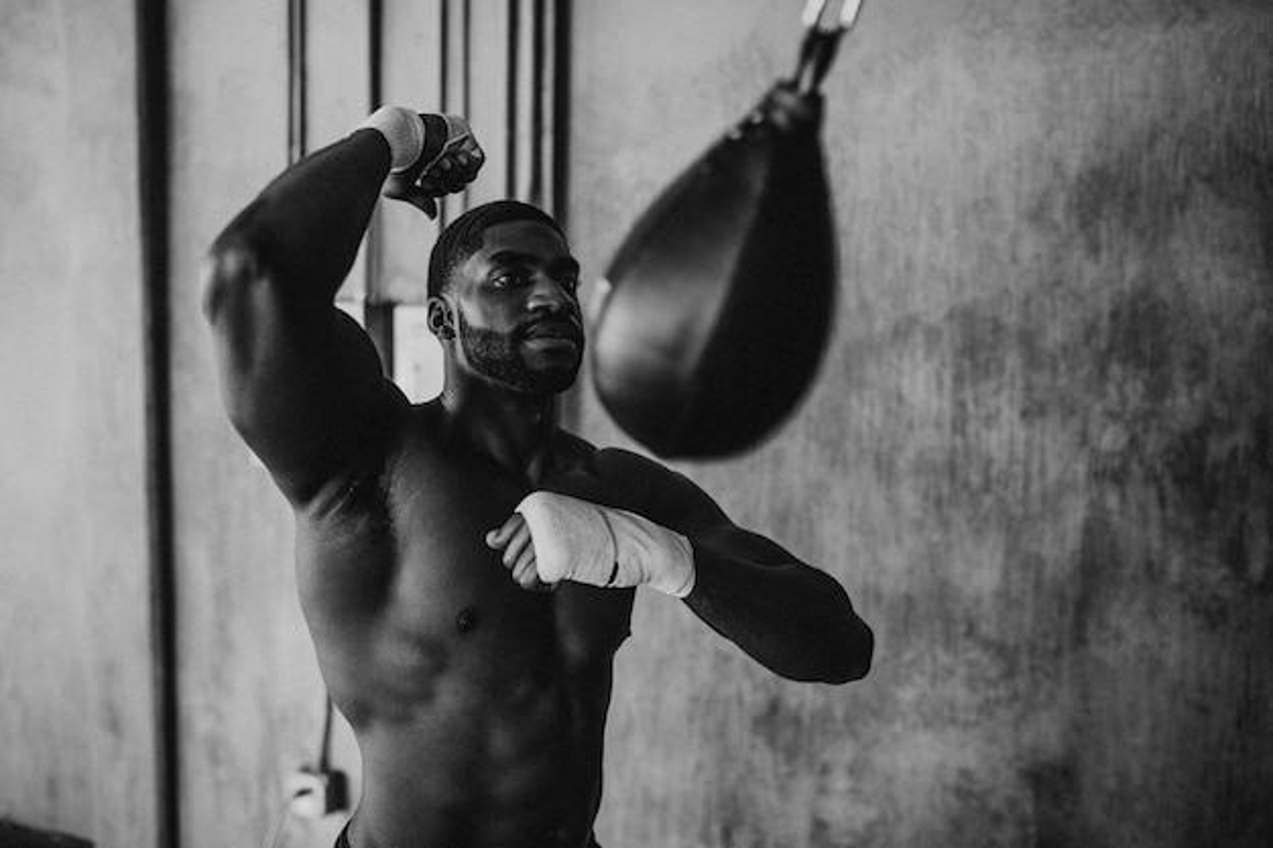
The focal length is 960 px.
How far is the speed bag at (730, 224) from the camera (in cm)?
84.2
